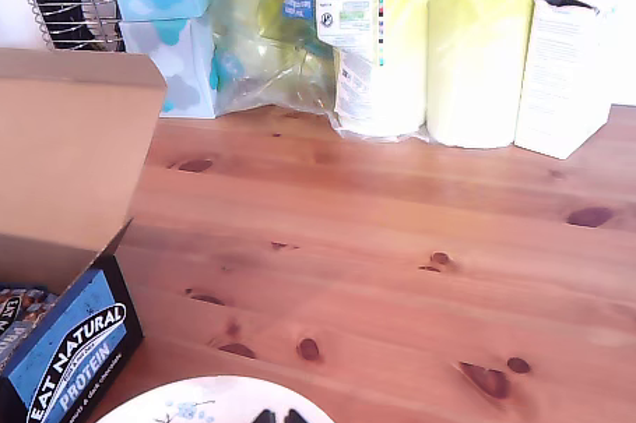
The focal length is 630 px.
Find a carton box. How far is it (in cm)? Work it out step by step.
Pixel: (565, 94)
Endpoints: (527, 51), (610, 63)
Apparent span = sqrt((610 - 527)**2 + (63 - 51)**2) = 84 px
Real span ~ 8.0 cm
Distance from the camera = focal length * real span / apparent span = 630 * 8.0 / 84 = 60.0 cm
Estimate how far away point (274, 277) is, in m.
0.553
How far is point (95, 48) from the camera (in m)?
0.894
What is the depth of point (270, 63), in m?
0.750
